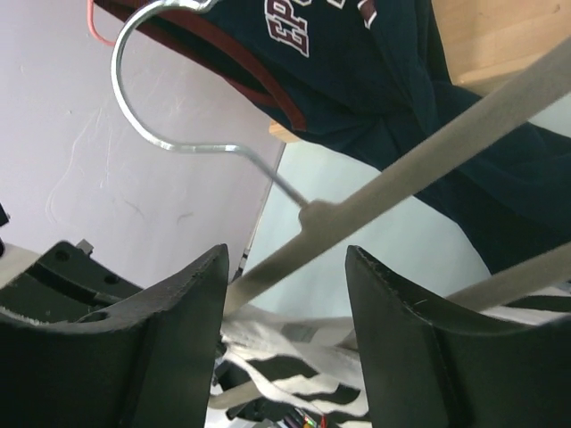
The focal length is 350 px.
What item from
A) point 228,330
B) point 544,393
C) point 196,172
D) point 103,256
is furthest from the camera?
point 196,172

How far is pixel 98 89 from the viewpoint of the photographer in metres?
0.543

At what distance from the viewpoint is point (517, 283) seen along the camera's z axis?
0.117 m

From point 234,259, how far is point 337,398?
58.3cm

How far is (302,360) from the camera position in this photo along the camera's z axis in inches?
6.68

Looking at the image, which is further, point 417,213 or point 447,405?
point 417,213

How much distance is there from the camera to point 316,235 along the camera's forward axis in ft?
0.415

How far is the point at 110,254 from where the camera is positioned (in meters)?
0.601

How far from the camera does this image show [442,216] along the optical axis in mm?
443

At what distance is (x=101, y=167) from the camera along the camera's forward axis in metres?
0.568

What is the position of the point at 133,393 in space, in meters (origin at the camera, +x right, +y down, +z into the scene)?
(-0.029, 0.033, 0.065)

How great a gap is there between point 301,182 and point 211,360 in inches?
21.33

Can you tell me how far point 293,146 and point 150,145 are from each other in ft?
0.869

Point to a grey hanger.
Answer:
(406, 176)

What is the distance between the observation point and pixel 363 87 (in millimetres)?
443

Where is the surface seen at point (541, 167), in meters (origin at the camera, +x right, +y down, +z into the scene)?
(0.240, -0.047, 0.330)

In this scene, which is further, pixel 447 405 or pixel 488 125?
pixel 488 125

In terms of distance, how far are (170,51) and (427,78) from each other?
0.452 m
